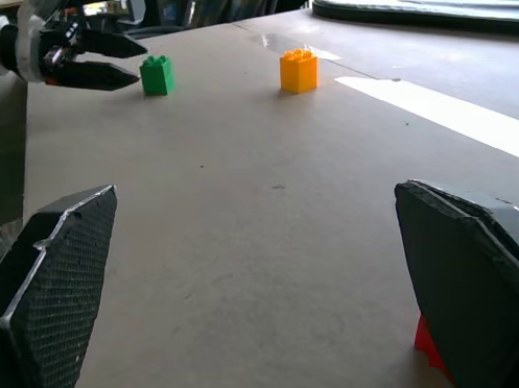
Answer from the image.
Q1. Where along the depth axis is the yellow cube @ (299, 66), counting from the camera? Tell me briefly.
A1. Measured from the camera, the yellow cube @ (299, 66) is 44.6 cm away.

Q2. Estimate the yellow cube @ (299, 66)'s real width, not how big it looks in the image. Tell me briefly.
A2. The yellow cube @ (299, 66) is approximately 4.2 cm in width.

